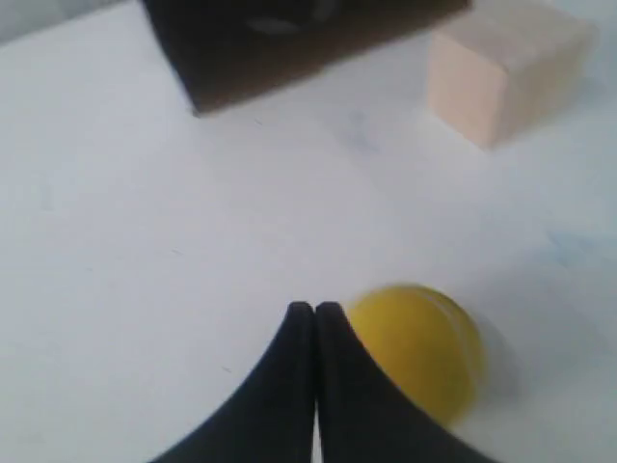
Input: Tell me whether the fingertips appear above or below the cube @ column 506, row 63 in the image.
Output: below
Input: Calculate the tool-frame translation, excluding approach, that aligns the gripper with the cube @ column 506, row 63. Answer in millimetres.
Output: 100 right, 56 up
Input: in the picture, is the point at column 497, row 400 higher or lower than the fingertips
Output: lower
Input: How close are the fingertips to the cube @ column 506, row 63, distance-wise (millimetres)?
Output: 192
